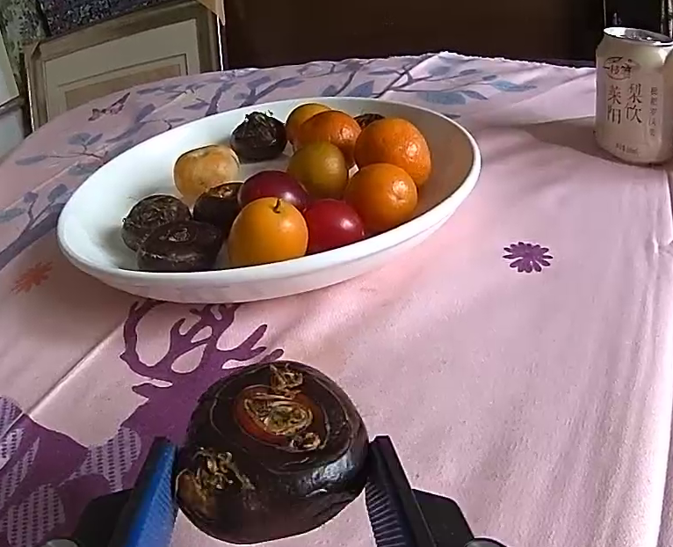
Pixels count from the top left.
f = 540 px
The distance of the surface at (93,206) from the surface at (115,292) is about 8 cm.
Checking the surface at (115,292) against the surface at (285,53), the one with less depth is the surface at (115,292).
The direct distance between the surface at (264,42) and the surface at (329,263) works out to 113 cm.
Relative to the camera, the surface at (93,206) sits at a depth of 33 cm.
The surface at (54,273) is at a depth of 31 cm.
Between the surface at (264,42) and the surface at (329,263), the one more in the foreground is the surface at (329,263).
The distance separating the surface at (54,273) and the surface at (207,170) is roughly 12 cm.
